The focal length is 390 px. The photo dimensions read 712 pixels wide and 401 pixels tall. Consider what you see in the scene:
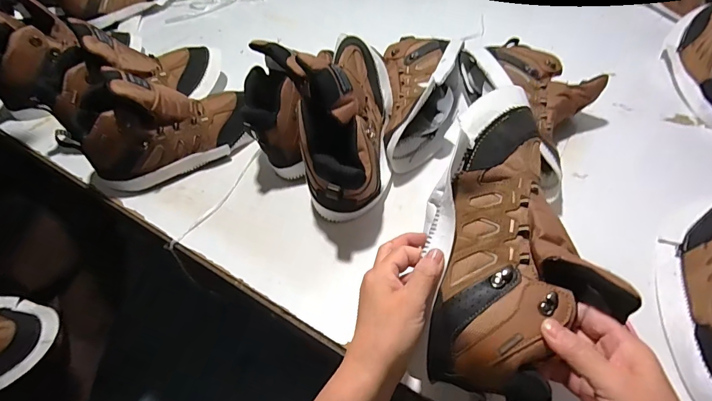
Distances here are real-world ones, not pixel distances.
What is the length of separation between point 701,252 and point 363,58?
0.48 metres

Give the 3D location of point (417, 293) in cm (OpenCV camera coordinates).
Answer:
(4.8, 7.2, 30.1)

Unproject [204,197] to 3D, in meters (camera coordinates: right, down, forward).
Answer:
(-0.224, -0.004, 0.575)

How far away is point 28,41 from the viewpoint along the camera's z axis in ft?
2.29

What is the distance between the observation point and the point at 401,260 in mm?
337

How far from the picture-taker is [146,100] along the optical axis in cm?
52.9

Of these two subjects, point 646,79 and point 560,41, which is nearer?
point 646,79

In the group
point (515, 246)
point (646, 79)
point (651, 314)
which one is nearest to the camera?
point (515, 246)

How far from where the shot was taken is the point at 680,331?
382 millimetres

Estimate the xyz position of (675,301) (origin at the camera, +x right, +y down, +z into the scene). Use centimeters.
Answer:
(33.0, 10.5, 40.3)

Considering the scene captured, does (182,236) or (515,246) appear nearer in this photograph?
(515,246)

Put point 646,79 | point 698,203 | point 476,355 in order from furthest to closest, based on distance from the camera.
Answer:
point 646,79, point 698,203, point 476,355

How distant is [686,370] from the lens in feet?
1.19

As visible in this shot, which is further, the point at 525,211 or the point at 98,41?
the point at 98,41

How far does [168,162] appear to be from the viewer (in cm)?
58.5

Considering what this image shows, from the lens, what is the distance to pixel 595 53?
0.89 m

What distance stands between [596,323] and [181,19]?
3.596 feet

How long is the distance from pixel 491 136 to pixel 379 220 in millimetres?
203

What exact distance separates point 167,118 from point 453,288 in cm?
46.4

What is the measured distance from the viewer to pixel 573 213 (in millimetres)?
556

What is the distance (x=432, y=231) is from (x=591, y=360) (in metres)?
0.15

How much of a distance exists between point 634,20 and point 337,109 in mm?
782

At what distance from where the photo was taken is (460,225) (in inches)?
13.53
